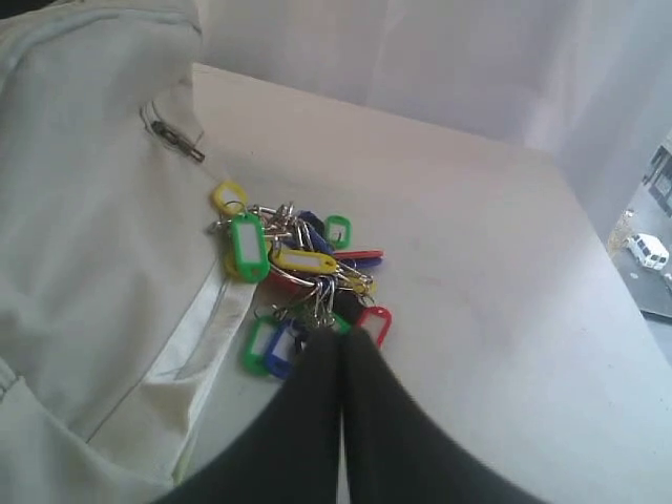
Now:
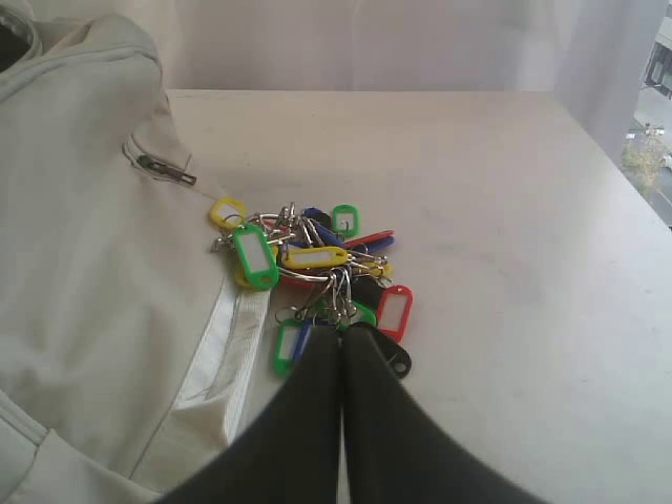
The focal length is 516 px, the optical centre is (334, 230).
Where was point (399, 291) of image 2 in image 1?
[379, 312]
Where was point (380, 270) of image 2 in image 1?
[364, 288]
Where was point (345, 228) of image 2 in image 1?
[337, 239]
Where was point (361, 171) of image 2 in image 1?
[361, 187]
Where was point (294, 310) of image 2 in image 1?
[274, 308]
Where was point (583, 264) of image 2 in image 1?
[554, 325]
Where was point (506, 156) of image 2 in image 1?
[500, 206]
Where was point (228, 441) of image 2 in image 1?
[190, 426]
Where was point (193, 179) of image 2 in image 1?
[202, 156]
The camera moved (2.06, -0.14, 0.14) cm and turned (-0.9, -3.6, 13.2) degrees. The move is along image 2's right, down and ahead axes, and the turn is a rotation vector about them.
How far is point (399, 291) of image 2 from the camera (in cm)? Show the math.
Match in image 1: (379, 312)
Lens distortion: small
Corrected for the turn = (379, 312) rotated by (0.9, 3.6, -13.2) degrees = (428, 288)
Parallax in x = 428 - 399 = 29 px
Pixels from centre = 428 - 334 = 94 px
Depth = (focal length × move right - pixels from centre × move ahead) / parallax = (516 × 2.06 - 94 × 0.14) / 29 = (1062.96 - 13.16) / 29 = 1049.8 / 29 = 36.2 cm
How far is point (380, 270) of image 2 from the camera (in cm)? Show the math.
Match in image 1: (364, 288)
Lens distortion: small
Corrected for the turn = (364, 288) rotated by (0.9, 3.6, -13.2) degrees = (408, 268)
Parallax in x = 408 - 380 = 28 px
Pixels from centre = 408 - 334 = 74 px
Depth = (focal length × move right - pixels from centre × move ahead) / parallax = (516 × 2.06 - 74 × 0.14) / 28 = (1062.96 - 10.36) / 28 = 1052.6 / 28 = 37.6 cm
